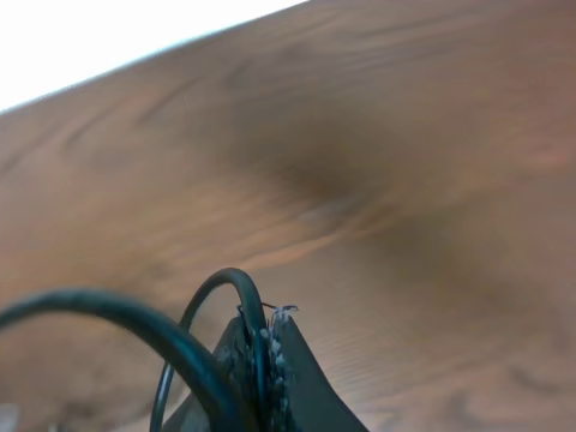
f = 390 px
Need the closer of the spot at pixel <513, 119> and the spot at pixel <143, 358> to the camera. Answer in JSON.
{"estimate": "spot at pixel <143, 358>"}
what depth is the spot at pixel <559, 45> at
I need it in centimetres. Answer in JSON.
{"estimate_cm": 53.6}
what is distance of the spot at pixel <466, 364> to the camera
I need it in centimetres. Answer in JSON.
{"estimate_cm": 41.3}
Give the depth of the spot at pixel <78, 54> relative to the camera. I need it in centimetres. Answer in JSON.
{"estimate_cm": 50.2}
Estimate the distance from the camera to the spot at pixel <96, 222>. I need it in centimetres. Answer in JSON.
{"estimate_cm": 45.9}
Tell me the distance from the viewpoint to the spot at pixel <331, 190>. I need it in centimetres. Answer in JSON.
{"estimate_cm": 47.3}
